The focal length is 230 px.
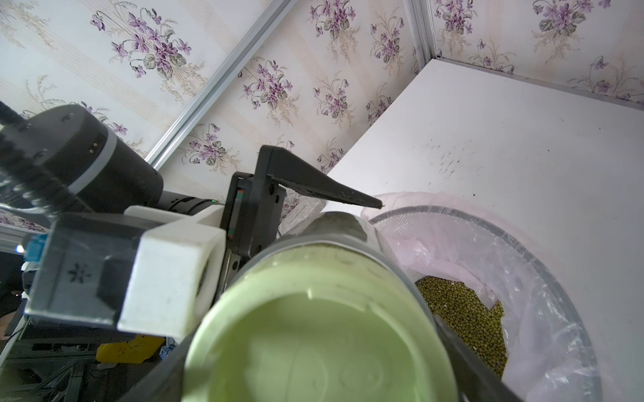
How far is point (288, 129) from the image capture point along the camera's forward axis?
0.653 m

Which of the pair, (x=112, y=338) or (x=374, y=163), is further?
(x=374, y=163)

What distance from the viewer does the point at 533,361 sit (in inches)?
7.25

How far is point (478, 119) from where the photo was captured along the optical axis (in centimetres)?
54.6

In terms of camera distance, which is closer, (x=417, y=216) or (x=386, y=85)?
(x=417, y=216)

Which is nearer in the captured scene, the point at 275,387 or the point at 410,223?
the point at 275,387

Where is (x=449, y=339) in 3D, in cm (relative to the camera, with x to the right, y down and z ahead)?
(4.2, 4.4, 7.6)

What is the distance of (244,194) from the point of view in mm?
152

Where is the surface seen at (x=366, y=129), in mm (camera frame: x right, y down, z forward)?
(150, -232, 797)

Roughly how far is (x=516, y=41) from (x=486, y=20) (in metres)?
0.083

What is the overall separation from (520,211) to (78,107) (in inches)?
23.68

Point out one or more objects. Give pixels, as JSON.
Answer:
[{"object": "green lid", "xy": [314, 331]}]

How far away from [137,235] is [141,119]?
54.3 cm

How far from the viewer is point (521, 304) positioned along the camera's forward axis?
198 mm

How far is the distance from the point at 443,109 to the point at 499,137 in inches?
6.31

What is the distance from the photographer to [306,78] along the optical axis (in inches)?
23.61

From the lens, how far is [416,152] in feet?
1.965

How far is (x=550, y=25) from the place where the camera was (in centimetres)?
45.0
